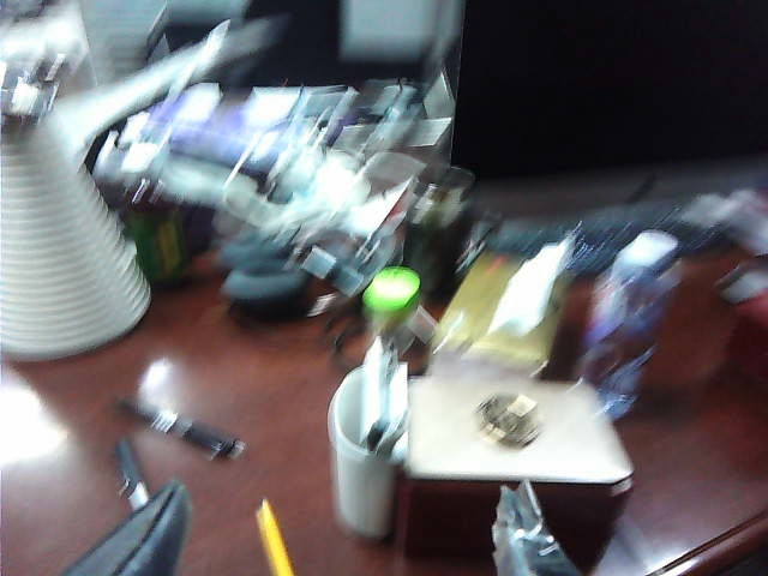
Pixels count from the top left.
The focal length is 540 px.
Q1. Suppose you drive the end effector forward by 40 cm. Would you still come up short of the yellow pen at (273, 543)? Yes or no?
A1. No

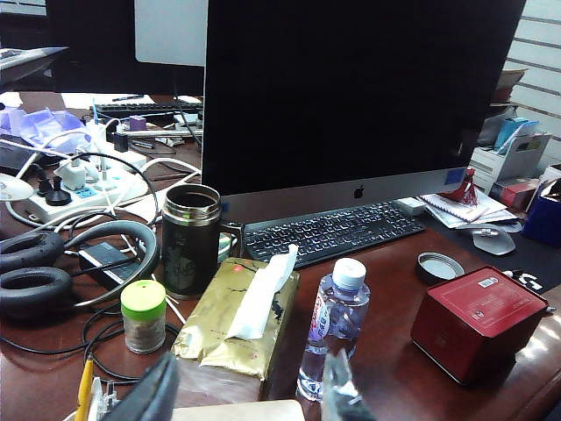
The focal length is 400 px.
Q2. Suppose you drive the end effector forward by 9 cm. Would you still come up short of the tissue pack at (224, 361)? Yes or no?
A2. Yes

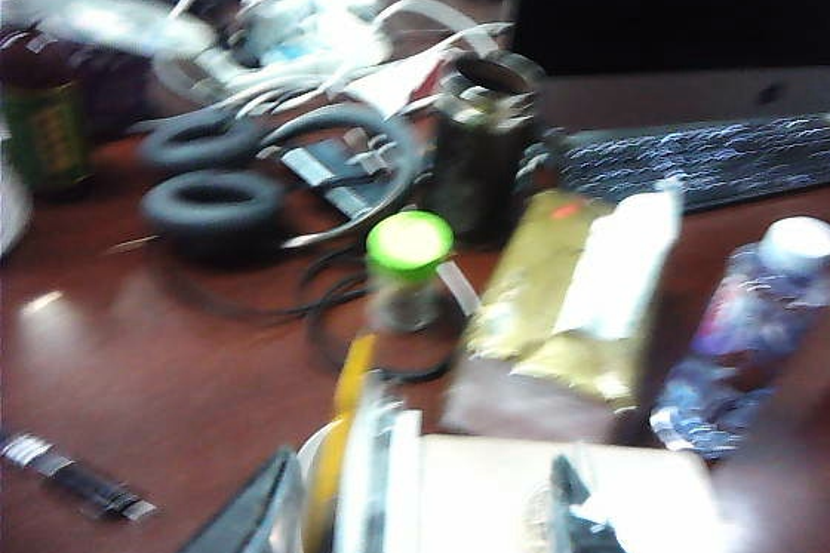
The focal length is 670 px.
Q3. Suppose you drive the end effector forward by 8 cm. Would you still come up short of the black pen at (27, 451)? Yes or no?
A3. Yes

